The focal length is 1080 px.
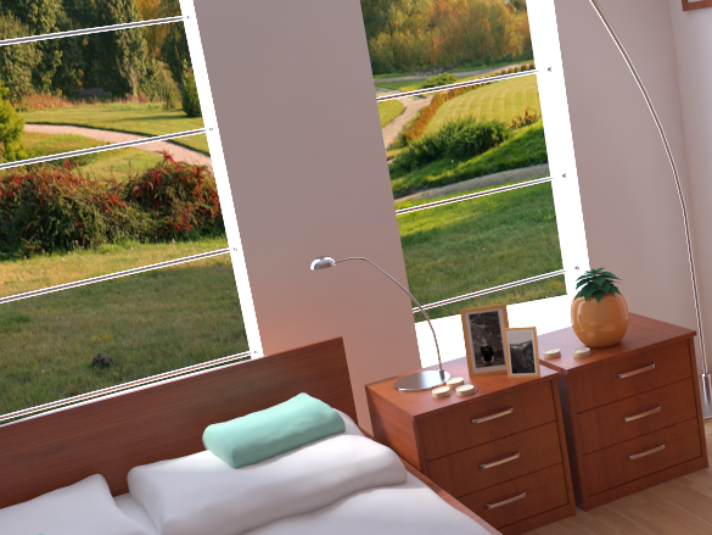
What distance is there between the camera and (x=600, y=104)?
3.68m

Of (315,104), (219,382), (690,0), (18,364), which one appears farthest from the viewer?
(18,364)

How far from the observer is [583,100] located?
12.0 feet

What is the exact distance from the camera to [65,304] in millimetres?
5228

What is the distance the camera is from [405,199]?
5.53 metres

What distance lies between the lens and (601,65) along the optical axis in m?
3.67

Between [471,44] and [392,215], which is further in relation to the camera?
[471,44]

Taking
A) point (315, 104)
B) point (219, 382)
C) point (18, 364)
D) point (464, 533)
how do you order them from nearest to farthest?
1. point (464, 533)
2. point (219, 382)
3. point (315, 104)
4. point (18, 364)

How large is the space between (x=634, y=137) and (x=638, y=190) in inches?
7.5

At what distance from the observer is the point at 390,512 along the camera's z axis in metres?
2.50

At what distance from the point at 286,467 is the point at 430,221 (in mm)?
2993

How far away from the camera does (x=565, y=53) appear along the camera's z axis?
362 centimetres

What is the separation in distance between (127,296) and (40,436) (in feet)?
7.90

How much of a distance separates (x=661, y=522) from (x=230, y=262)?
3029mm

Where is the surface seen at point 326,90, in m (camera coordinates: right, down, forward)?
(-0.09, -0.55, 3.36)

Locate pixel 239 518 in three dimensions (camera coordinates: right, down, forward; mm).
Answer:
(-270, 584, 2549)

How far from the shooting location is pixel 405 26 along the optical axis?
5382mm

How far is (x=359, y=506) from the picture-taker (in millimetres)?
2562

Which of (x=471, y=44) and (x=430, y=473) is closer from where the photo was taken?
(x=430, y=473)

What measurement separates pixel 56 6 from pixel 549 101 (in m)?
2.50

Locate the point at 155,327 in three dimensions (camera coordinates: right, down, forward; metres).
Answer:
(-0.98, 0.29, 5.38)

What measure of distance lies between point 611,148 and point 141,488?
196cm
